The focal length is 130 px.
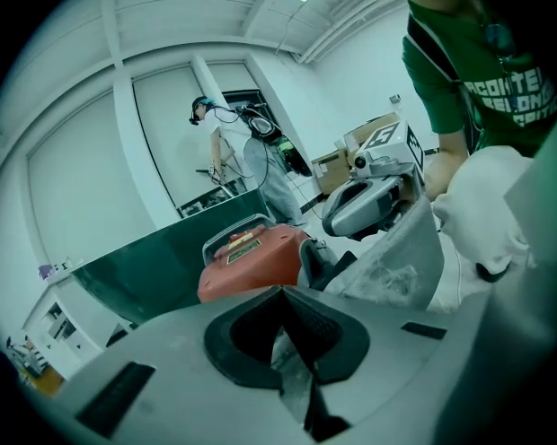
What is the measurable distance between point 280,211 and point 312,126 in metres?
1.53

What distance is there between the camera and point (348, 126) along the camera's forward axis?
2.15 m

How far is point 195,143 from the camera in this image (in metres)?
1.20

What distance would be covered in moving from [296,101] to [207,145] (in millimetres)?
1456

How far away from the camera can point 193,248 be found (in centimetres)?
50.9

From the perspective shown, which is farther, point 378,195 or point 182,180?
point 182,180

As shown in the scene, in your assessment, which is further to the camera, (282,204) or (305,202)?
(305,202)

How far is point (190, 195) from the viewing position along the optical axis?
121.6 centimetres

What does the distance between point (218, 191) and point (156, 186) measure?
0.61 metres

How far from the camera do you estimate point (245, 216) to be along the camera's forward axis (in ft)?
2.30

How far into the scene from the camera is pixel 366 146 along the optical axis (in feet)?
0.58

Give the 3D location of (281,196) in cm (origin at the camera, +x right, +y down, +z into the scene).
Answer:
(2.5, -20.4, 106.8)

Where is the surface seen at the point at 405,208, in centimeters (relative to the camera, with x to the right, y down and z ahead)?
(16.8, -1.8, 14.1)

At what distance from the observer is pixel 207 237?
55.4cm

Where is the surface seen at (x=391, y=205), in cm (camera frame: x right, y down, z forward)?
(12.7, -1.9, 12.7)

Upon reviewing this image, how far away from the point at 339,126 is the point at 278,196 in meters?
2.13

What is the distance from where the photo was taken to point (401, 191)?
0.13m

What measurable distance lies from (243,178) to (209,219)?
1.08 metres

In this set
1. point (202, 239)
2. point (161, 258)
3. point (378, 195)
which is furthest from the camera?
point (202, 239)

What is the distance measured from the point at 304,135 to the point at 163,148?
5.558ft

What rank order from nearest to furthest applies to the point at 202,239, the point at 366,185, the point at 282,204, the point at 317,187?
the point at 366,185 < the point at 202,239 < the point at 282,204 < the point at 317,187

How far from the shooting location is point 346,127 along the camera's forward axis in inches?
83.83
